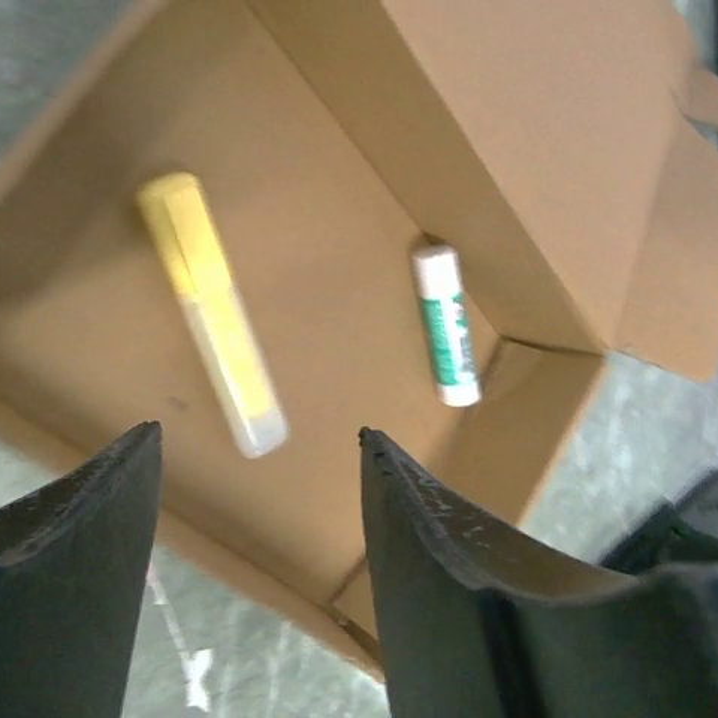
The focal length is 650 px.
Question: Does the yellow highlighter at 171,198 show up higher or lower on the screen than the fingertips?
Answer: The yellow highlighter at 171,198 is higher in the picture.

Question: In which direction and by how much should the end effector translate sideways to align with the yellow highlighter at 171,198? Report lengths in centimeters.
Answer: 3.6 centimeters to the left to line up with the yellow highlighter at 171,198.

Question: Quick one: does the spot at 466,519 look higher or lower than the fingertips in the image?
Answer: In the image, the spot at 466,519 appears lower than the fingertips.

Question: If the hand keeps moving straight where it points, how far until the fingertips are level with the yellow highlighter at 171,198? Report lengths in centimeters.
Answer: 10.9 centimeters or so.

